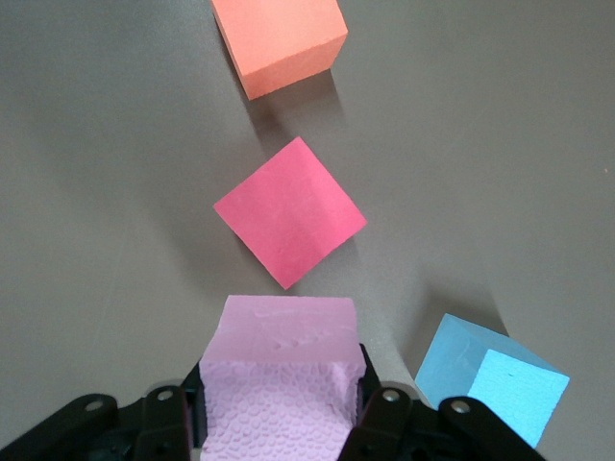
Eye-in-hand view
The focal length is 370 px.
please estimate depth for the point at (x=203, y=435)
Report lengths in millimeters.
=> 127 mm from the camera.
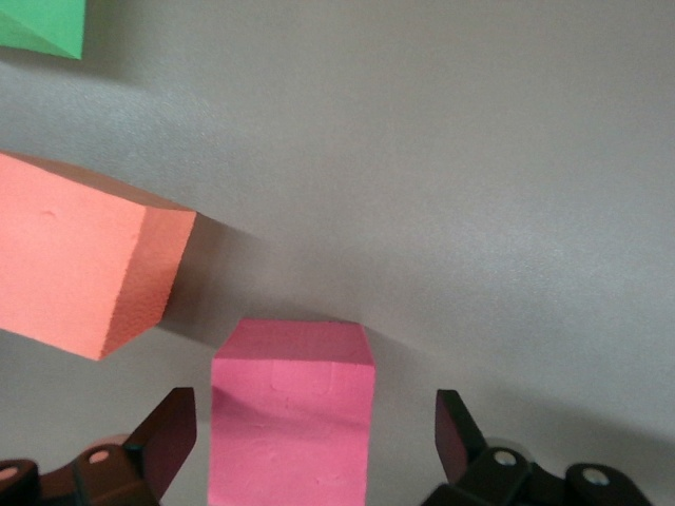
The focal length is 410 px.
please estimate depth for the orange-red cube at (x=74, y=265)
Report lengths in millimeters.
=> 144 mm from the camera.
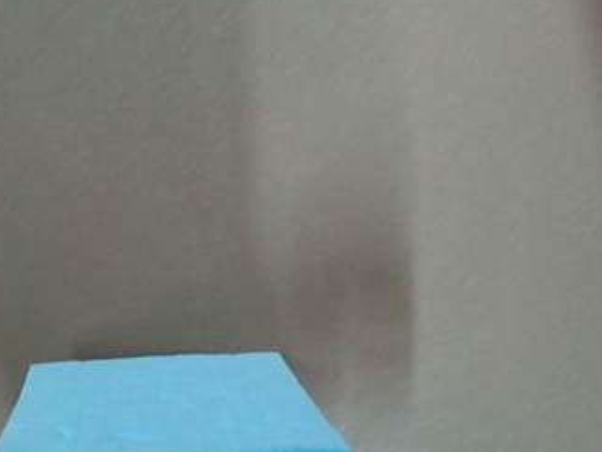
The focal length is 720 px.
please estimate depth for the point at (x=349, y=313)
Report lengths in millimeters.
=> 176 mm from the camera.
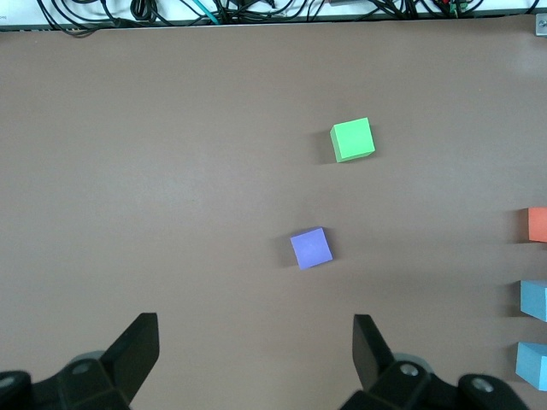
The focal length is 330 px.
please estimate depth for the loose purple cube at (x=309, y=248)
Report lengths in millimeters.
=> 586 mm from the camera.
